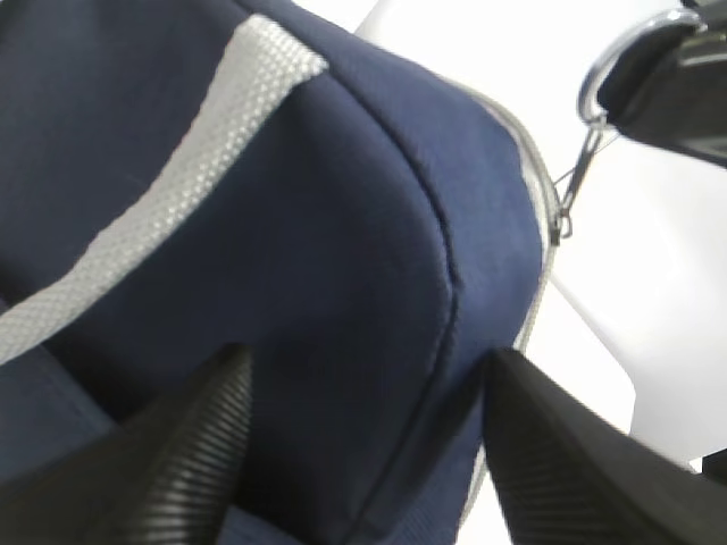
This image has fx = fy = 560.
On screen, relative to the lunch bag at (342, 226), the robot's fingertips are lower.
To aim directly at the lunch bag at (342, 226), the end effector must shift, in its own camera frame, up.
